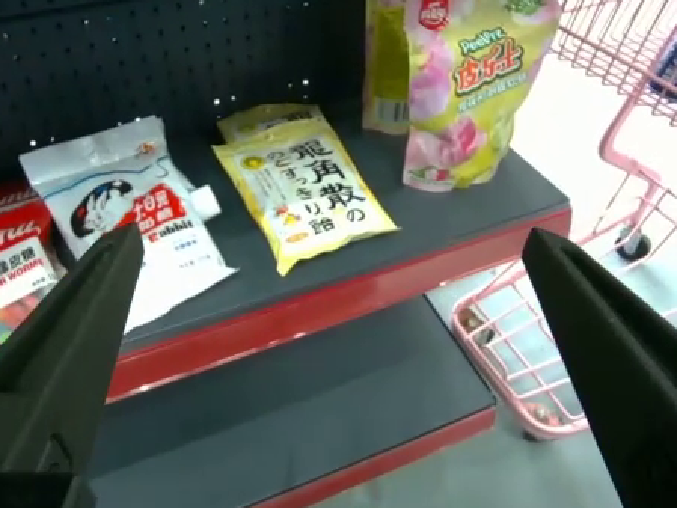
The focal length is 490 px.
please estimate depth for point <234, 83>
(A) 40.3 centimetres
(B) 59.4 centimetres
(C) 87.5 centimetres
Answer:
B
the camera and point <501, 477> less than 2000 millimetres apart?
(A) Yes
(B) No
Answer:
A
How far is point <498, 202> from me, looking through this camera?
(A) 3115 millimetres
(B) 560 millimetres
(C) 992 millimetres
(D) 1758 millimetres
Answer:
B
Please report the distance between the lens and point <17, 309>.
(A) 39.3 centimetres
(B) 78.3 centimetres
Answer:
A
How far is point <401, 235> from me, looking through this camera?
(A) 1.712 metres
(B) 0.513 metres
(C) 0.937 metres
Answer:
B
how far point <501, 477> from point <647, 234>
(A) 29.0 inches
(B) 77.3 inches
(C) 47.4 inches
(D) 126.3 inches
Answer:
A
